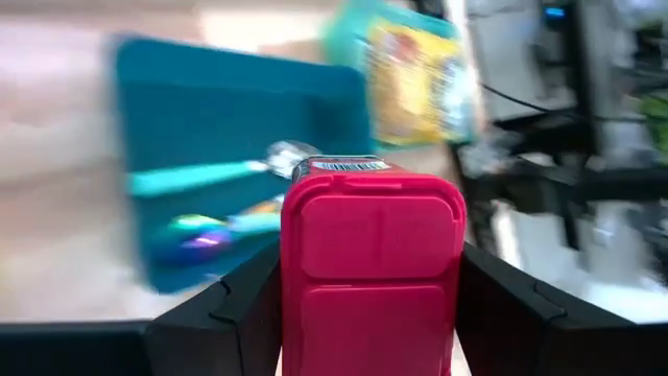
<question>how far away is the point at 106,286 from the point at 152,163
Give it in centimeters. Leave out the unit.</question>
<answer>10.7</answer>
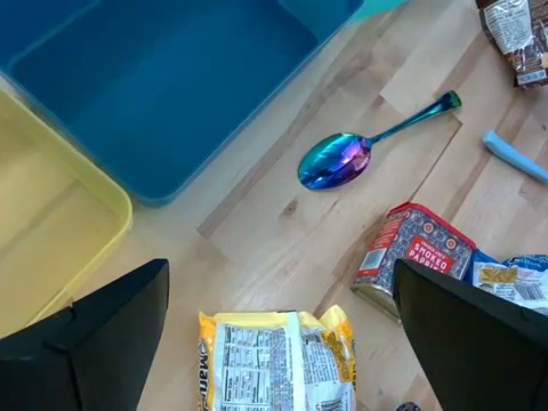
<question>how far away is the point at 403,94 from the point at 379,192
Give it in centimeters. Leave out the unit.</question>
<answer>11.1</answer>
